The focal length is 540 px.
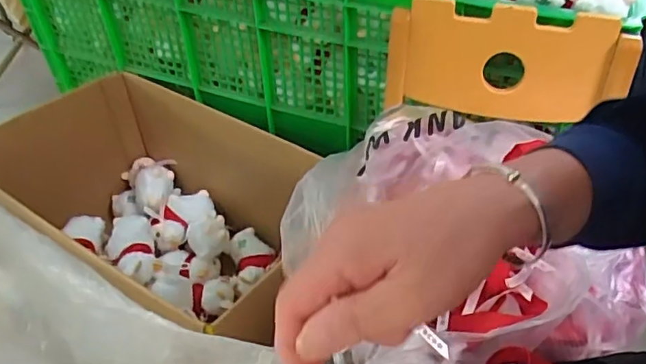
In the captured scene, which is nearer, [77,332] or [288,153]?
[77,332]

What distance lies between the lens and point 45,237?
2.340 feet

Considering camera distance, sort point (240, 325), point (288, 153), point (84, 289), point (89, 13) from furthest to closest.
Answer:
point (89, 13)
point (288, 153)
point (84, 289)
point (240, 325)

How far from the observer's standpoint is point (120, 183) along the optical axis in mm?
1075

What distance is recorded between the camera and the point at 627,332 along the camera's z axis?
52.2cm

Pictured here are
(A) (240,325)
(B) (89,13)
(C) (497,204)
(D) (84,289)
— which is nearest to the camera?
(C) (497,204)

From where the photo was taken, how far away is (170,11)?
0.854 meters

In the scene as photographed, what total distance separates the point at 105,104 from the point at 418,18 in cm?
61.7

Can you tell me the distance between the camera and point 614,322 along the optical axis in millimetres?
519

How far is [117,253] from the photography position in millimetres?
918

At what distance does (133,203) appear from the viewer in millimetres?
1060

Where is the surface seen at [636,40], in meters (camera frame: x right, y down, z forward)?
(0.351, -0.158, 0.564)

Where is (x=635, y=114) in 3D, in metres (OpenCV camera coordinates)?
(0.208, -0.045, 0.337)

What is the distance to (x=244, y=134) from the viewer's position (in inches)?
34.74

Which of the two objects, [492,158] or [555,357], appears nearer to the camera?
[555,357]

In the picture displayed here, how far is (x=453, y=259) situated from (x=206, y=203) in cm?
79.2

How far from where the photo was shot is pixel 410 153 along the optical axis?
2.204 feet

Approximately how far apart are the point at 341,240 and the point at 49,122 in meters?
0.822

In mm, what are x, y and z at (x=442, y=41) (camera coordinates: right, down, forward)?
(143, -167, 626)

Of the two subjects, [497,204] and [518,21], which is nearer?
[497,204]

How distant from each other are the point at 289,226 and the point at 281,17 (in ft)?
1.024

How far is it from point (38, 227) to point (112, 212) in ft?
1.075

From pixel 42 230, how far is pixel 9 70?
2.723ft
